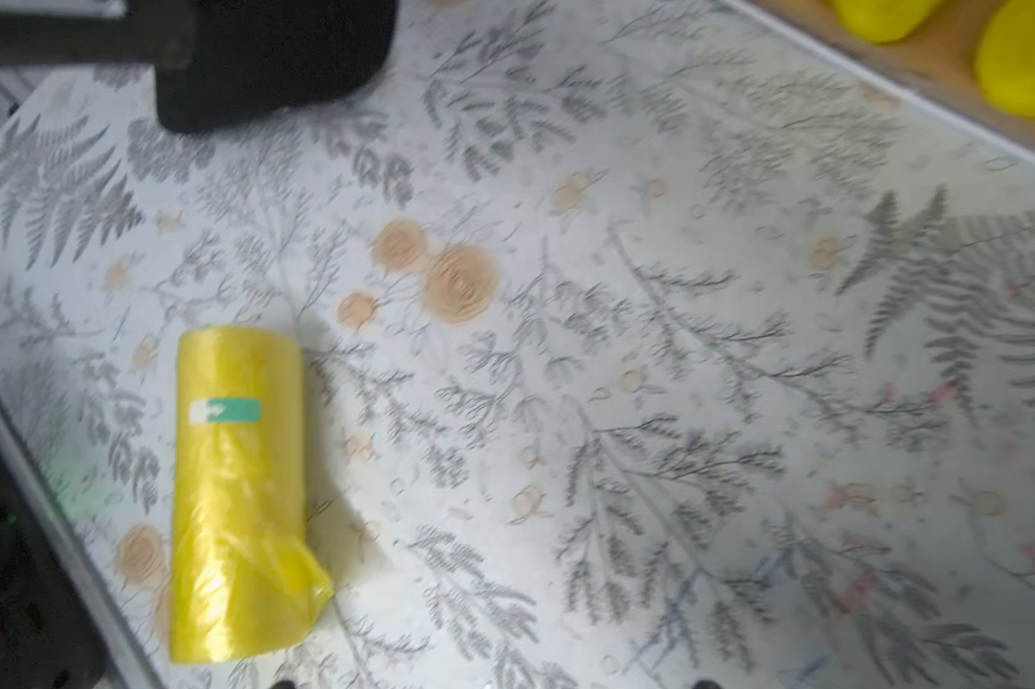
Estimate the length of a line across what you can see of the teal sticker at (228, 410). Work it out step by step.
Actual size ≈ 2.9 cm
Edge pixels: (188, 412), (261, 410)
Size in pixels = √((261 − 188)² + (412 − 410)²) = 73 px
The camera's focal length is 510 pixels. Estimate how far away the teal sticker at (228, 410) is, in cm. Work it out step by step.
Depth = focal length × actual size / size in pixels = 510 × 2.9 / 73 = 20.3 cm
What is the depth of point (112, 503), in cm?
27.4
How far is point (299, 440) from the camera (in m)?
0.23
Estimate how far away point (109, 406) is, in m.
0.29
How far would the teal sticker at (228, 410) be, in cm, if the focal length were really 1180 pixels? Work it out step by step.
Depth = focal length × actual size / size in pixels = 1180 × 2.9 / 73 = 46.9 cm
